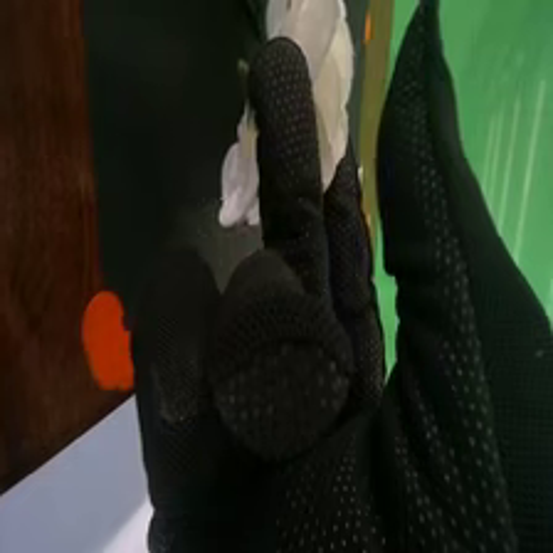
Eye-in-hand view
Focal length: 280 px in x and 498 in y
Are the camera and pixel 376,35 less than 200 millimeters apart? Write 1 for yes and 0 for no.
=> 0
